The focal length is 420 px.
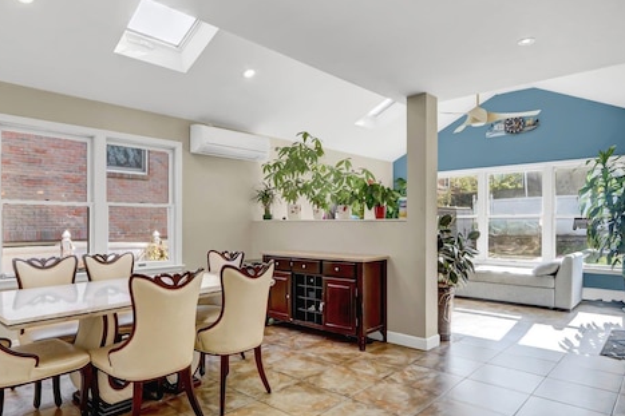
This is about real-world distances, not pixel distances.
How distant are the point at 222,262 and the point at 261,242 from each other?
195cm

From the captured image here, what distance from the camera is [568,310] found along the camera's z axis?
5.82m

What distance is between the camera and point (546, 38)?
2.96m

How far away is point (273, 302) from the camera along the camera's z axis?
5003 mm

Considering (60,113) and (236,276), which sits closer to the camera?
(236,276)

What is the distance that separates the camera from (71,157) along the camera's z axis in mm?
4406

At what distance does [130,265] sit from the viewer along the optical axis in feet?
12.9

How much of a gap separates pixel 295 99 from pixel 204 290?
3404 millimetres

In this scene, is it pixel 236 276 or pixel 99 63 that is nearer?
pixel 236 276

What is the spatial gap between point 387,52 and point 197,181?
10.1 feet

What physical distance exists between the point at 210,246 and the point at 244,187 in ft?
3.24

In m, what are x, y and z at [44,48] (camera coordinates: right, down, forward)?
(-2.34, -1.39, 3.60)

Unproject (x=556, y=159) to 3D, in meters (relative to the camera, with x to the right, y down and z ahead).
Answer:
(4.10, -0.81, 7.17)

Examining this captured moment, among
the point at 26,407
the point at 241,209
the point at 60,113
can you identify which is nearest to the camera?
the point at 26,407

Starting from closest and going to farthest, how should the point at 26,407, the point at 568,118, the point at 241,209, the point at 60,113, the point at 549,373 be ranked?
1. the point at 26,407
2. the point at 549,373
3. the point at 60,113
4. the point at 241,209
5. the point at 568,118

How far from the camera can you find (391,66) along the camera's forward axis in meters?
3.52

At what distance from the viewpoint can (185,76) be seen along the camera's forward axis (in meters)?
4.53

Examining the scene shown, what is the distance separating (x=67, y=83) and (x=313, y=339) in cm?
364

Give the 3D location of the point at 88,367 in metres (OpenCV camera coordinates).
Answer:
(-1.41, 1.01, 2.58)

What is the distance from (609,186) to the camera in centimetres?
613

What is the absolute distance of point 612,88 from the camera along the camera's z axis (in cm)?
578

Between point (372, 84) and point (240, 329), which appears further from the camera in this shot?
point (372, 84)

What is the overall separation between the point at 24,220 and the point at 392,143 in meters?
6.48
